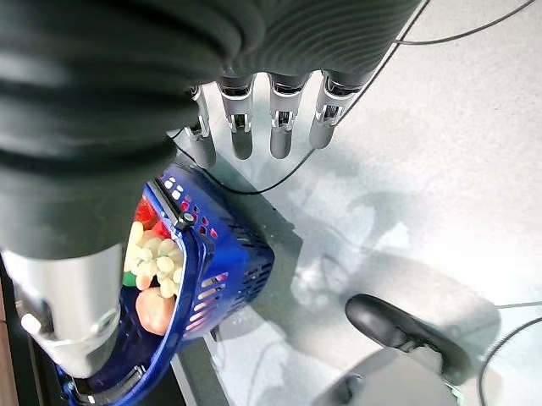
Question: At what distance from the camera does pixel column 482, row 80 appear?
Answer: Approximately 51.3 cm.

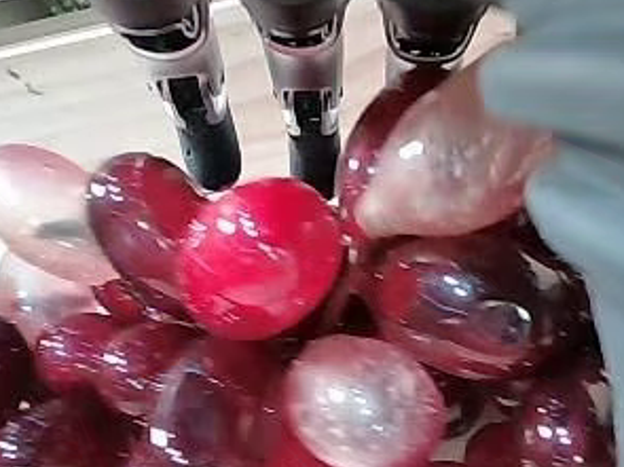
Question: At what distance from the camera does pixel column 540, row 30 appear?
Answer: Approximately 5.5 cm.

